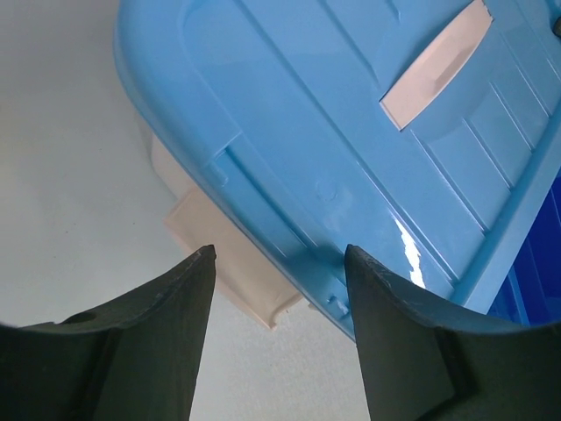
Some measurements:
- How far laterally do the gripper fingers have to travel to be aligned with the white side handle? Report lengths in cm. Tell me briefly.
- Best guess: 9.8 centimeters to the right.
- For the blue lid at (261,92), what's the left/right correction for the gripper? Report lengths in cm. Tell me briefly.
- Around 0.7 centimeters to the left.
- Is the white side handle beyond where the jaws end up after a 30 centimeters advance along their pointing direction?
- Nope.
